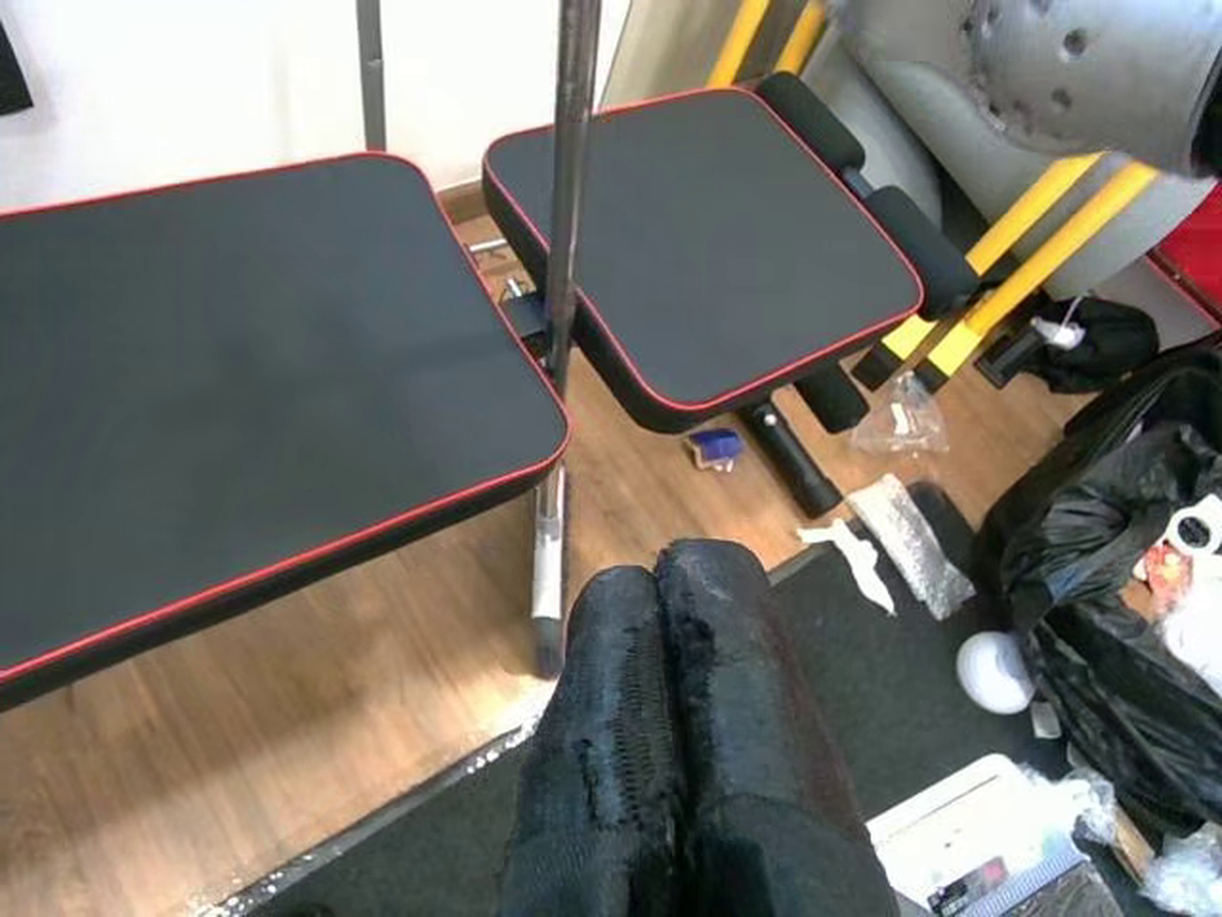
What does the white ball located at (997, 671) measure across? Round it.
Roughly 8 cm.
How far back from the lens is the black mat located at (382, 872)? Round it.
Roughly 72 cm.
